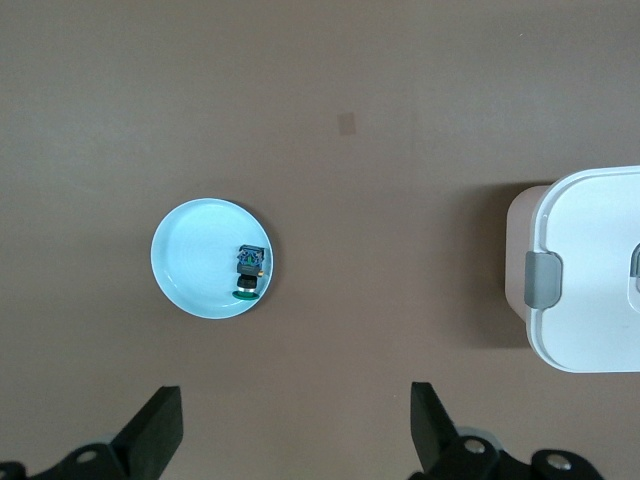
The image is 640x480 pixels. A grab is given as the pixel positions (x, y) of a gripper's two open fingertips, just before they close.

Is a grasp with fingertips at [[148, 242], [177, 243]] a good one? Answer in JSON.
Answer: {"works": true}

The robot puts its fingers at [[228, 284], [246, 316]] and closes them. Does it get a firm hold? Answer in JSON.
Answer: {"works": true}

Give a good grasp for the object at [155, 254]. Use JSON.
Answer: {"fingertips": [[232, 283], [253, 311]]}

